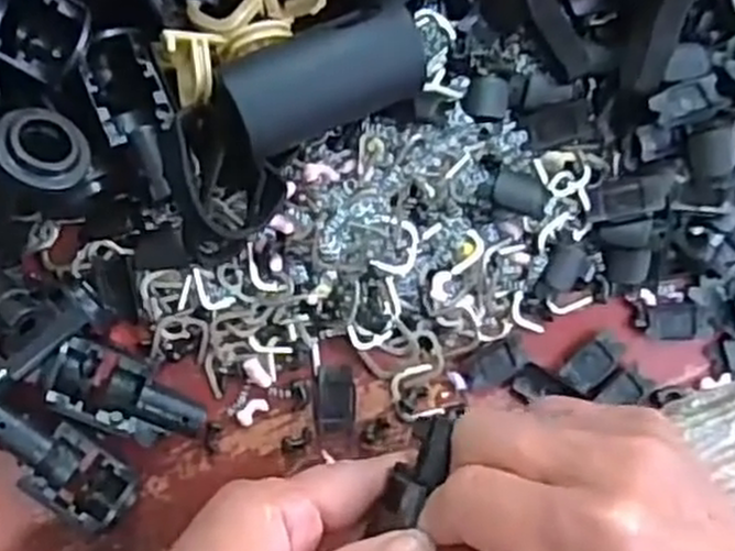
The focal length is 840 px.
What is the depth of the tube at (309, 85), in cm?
25.8
